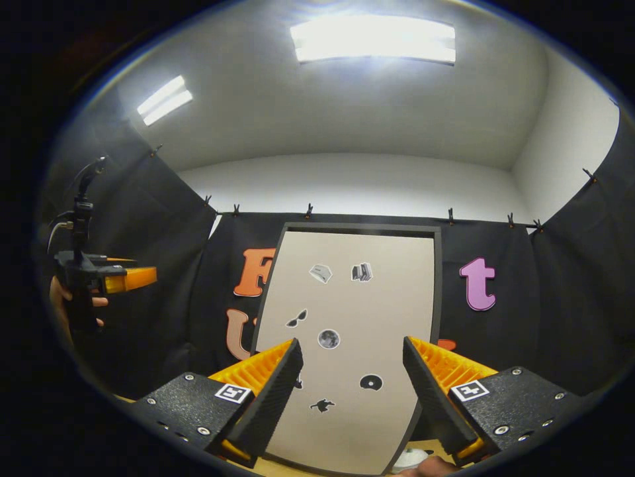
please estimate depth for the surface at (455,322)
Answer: around 79.0 centimeters
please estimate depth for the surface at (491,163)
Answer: around 152.1 centimeters
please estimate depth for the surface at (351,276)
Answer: around 45.3 centimeters
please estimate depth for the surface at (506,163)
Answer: around 140.9 centimeters
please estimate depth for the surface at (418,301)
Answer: around 38.8 centimeters
